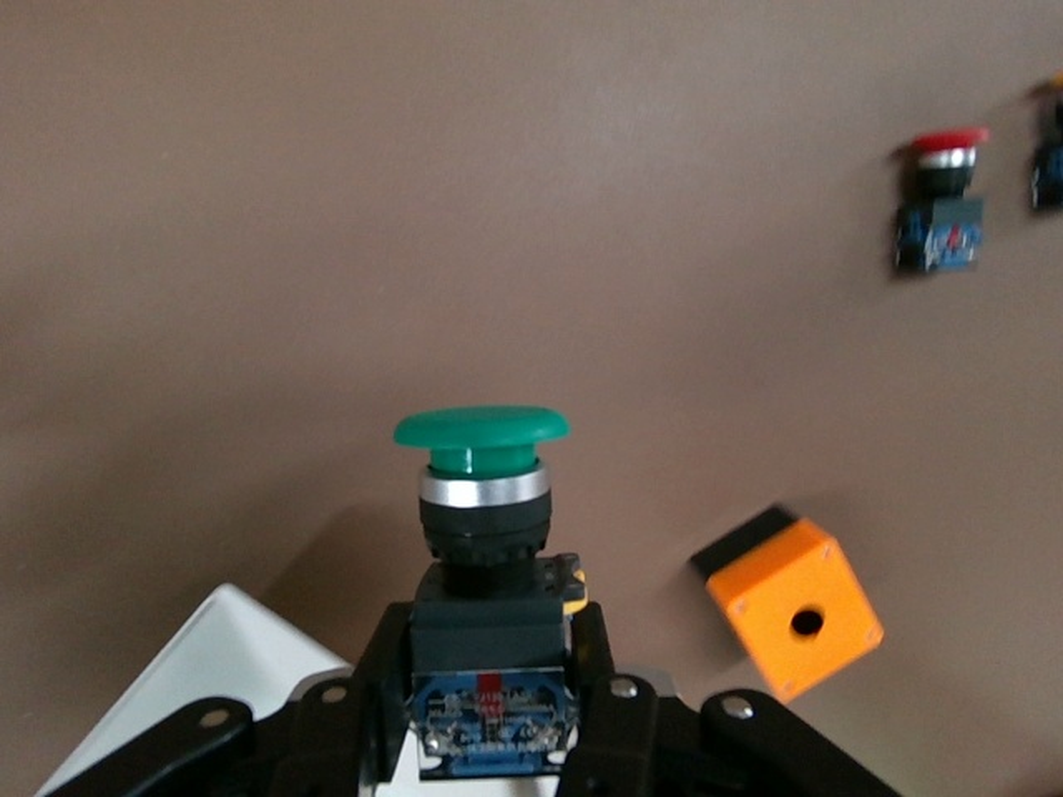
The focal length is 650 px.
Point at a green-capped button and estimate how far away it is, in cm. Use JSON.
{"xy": [474, 440], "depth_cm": 13.5}
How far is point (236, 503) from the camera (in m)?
0.376
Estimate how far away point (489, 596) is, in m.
0.137
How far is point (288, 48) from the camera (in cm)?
33.3
